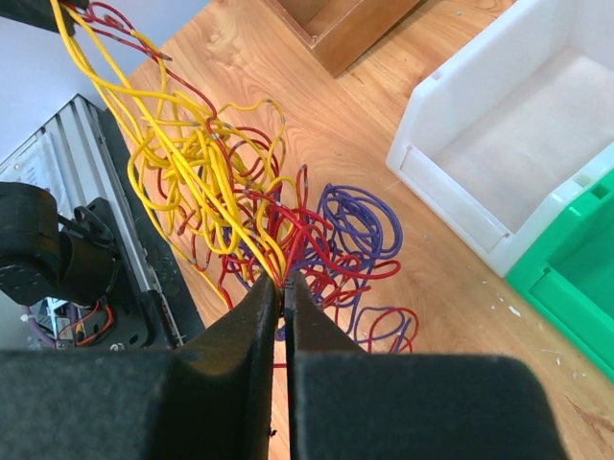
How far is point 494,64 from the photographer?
11.29 inches

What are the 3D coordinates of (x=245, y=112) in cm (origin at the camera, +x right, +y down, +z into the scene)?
(-6.7, -12.7, 44.3)

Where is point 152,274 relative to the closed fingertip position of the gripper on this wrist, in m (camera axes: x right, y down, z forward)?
(-0.157, 0.029, 0.288)

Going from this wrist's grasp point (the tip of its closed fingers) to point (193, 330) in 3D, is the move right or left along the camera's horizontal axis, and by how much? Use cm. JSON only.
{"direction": "left", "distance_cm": 9.9}

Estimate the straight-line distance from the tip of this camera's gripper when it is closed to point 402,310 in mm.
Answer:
180

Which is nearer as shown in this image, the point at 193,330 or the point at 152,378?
the point at 152,378

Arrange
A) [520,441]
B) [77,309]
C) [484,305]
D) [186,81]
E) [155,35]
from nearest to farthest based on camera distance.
[520,441] → [484,305] → [77,309] → [186,81] → [155,35]

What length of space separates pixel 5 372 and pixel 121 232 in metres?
0.46

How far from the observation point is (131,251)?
439mm

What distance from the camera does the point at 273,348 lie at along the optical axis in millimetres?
84

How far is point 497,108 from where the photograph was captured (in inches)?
12.96

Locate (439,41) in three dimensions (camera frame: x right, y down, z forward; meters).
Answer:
(0.121, -0.172, 0.376)

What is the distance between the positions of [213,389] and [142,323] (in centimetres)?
38.2

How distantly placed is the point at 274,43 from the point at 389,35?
0.438 feet

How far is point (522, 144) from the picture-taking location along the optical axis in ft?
1.02

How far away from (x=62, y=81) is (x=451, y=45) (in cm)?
51.7

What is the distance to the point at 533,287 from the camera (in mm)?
244

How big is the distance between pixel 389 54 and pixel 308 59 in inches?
3.44

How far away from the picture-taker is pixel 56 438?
0.03m

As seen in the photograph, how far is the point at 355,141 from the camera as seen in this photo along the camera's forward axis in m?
0.38

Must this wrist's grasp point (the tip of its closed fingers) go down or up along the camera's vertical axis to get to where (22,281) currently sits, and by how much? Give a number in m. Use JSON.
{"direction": "down", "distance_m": 0.023}

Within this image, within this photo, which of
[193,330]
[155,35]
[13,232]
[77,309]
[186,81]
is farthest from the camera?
[155,35]

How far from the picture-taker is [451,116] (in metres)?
0.31

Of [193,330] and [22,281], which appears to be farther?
[193,330]

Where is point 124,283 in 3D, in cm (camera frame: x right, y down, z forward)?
(-18.6, 5.4, 41.5)

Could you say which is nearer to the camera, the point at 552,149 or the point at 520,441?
the point at 520,441

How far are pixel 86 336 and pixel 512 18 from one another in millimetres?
454
